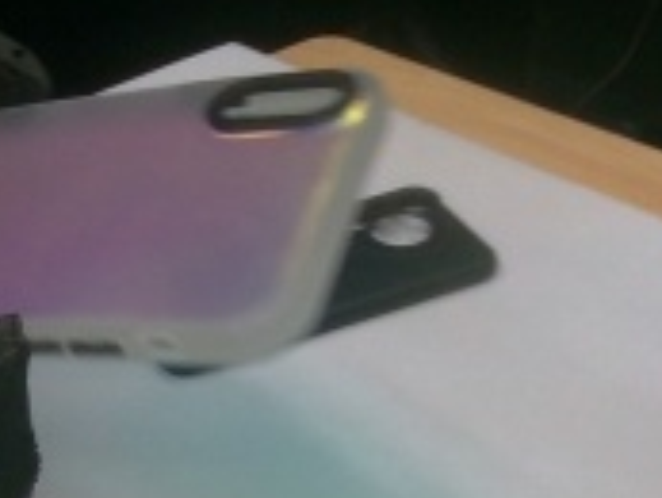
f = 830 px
Q1. Checking: how far is the case at (89, 220) from my camera right now? Roughly is fine.
A1. about 16 centimeters

Q2. Which is nearer in depth, the spot at pixel (350, 373) or the spot at pixel (579, 44)?
A2. the spot at pixel (350, 373)

Q3. Less than 50 centimeters between the lens and the spot at pixel (587, 304)?
A3. yes

